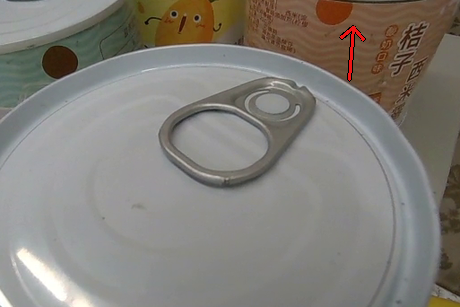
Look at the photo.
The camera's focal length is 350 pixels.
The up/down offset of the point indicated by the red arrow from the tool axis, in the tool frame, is 6 centimetres up.
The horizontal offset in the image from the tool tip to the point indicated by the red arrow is 5 centimetres to the right.
